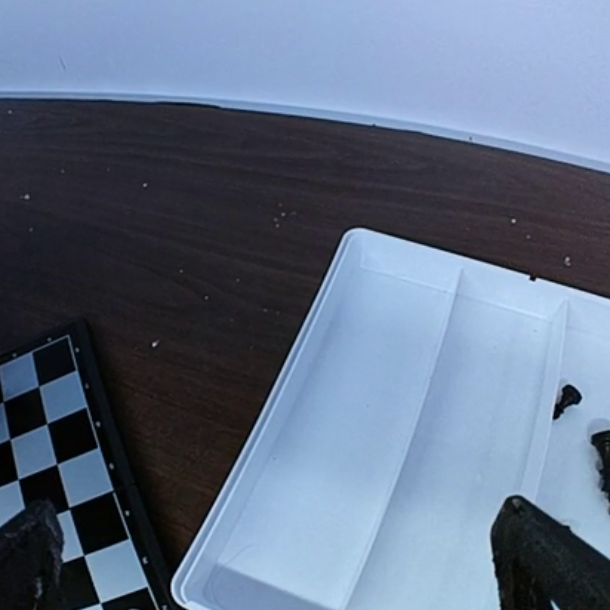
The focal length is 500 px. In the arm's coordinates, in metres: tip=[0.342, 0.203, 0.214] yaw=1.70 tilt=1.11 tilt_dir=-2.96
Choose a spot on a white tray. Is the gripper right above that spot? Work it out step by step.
White tray: at (406, 416)
Where the gripper would land: (320, 589)
Error right in the image ≈ 0.060 m
Error up in the image ≈ 0.105 m
Image right, in the arm's axes = (cos(yaw), sin(yaw)) = (cos(1.70), sin(1.70)) = (-0.129, 0.992)
Image up, in the arm's axes = (-sin(yaw), cos(yaw)) = (-0.992, -0.129)
Move = error right · image right + error up · image up = 0.060 · (-0.129, 0.992) + 0.105 · (-0.992, -0.129) = (-0.112, 0.046) m
New position = tip + move = (0.342, 0.203) + (-0.112, 0.046) = (0.230, 0.249) m
Length of the move = √((-0.112)² + 0.046²) = 0.121 m
Lined up (within 0.02 m)? 0.121 ≥ 0.02, so no
